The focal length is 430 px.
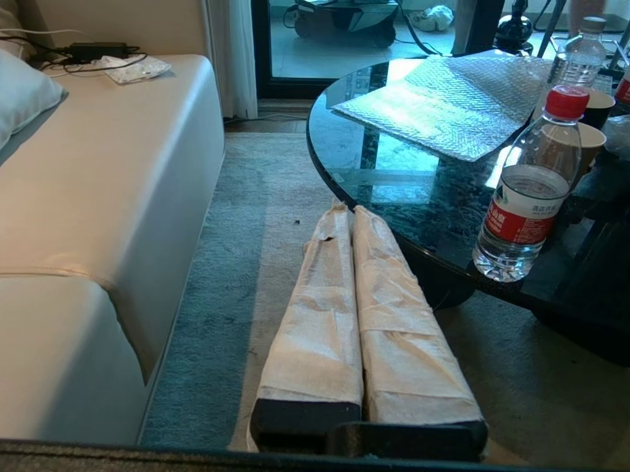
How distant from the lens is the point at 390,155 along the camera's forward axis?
713 millimetres

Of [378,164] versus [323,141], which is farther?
[323,141]

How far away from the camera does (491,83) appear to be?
956 millimetres

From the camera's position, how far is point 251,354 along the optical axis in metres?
0.916

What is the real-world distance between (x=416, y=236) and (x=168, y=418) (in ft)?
1.942

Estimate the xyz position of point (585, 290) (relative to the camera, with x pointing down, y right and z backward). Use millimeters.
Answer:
(63, 306, -489)

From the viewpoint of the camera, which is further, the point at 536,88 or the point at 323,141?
the point at 536,88

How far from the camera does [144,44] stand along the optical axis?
1067mm

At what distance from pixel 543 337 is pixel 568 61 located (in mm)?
590

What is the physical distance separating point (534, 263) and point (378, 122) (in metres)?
0.404

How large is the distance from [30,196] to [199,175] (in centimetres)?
37.5

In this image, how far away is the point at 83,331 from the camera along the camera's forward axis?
1.501ft

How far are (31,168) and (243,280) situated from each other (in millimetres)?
547

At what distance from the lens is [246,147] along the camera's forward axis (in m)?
1.625

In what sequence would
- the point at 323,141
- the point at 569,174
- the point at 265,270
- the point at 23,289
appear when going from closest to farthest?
the point at 569,174 < the point at 23,289 < the point at 323,141 < the point at 265,270

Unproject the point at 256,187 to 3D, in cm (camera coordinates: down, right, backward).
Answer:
(-15.6, -19.7, -140.9)

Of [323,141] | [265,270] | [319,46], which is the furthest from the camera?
[319,46]

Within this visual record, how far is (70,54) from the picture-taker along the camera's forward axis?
1009 millimetres

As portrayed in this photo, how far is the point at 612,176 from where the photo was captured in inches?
27.08

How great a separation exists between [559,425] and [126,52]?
1.253 m

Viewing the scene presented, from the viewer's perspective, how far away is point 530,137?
40.5 cm

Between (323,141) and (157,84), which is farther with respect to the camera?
(157,84)

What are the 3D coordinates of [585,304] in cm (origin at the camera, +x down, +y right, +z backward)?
(7.6, 29.6, -47.1)
